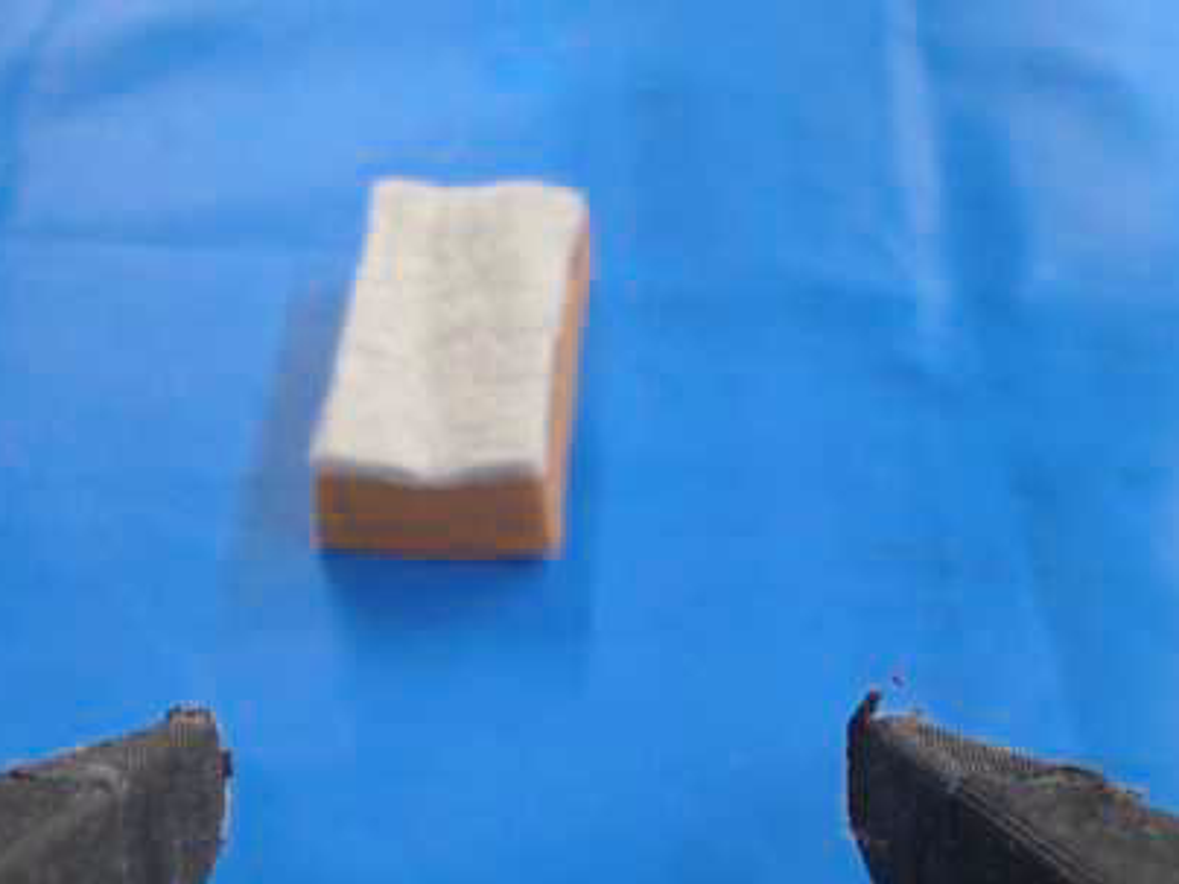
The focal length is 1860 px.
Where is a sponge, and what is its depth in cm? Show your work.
Pixel: (442, 436)
Opposite edges: (336, 356), (574, 379)
Size in the image = sqrt((574 - 336)^2 + (379 - 356)^2) = 239 px
Actual size: about 5.7 cm
Distance = focal length * actual size / size in the image = 1860 * 5.7 / 239 = 44.4 cm
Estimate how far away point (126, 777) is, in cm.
14.0
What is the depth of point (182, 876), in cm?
15.6
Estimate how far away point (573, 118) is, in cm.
54.4
